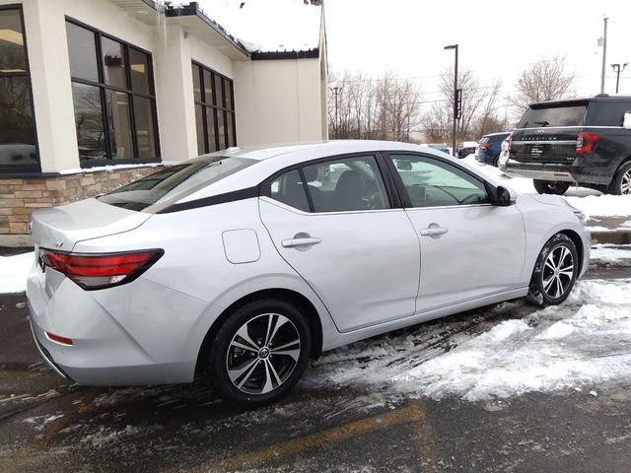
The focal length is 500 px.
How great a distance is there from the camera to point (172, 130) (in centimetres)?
1070

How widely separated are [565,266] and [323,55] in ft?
53.3

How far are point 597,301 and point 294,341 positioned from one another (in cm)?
316

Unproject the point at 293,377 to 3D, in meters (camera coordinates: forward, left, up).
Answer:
(3.09, 0.14, -0.87)

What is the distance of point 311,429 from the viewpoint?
2789mm

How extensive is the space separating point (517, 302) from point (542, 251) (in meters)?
0.60

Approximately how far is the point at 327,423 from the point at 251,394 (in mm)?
474

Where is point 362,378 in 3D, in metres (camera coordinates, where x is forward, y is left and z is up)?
(3.31, -0.31, -0.94)

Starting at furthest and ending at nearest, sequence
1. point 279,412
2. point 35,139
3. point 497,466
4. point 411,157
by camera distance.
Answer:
point 35,139, point 411,157, point 279,412, point 497,466

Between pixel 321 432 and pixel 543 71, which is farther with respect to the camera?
pixel 543 71

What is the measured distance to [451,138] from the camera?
57.4 m

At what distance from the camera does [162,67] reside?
10.6 metres

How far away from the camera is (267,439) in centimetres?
271

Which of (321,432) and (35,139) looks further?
(35,139)

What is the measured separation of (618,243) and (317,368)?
566 centimetres

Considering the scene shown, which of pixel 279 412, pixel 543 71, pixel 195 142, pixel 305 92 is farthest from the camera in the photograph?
pixel 543 71

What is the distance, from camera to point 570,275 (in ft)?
14.9

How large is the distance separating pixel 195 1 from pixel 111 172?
3.84 m

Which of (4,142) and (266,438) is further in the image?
(4,142)

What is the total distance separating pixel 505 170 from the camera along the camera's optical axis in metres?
10.9

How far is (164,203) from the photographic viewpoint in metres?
2.85

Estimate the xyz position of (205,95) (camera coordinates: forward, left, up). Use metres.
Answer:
(12.78, 2.79, 3.59)

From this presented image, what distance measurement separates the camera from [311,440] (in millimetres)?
2678
